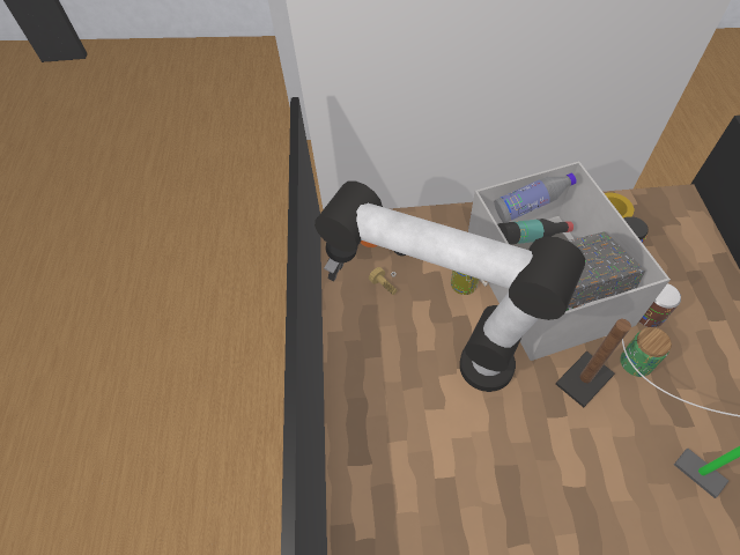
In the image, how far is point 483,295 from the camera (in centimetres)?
148.9

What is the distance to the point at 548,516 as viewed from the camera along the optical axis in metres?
1.176

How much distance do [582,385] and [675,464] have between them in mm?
251

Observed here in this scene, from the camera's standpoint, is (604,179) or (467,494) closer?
(467,494)

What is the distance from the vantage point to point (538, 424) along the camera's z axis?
1.286 metres

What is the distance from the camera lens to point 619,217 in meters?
1.343

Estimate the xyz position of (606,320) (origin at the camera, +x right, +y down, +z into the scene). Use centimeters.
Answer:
(57.1, 10.5, 131.7)

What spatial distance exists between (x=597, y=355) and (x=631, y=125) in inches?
38.83

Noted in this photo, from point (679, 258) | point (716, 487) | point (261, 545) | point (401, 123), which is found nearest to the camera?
point (716, 487)

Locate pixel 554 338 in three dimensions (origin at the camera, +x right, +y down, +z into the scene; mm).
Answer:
(440, 145, 1299)

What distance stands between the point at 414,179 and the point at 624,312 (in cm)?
91.2

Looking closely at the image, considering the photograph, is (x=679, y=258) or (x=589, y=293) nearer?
(x=589, y=293)

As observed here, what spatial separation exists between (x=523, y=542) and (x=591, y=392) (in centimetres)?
38.6

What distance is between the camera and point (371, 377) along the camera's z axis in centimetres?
137.1

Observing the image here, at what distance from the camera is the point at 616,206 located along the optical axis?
161.7 cm

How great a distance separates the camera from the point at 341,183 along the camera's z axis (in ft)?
6.437

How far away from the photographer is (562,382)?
132.6 centimetres
